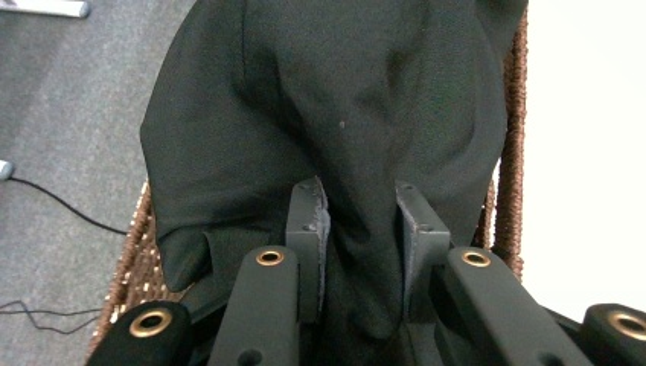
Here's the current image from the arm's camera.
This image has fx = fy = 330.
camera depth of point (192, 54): 9.7cm.
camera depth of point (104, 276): 114.0cm.
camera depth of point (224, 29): 9.3cm.
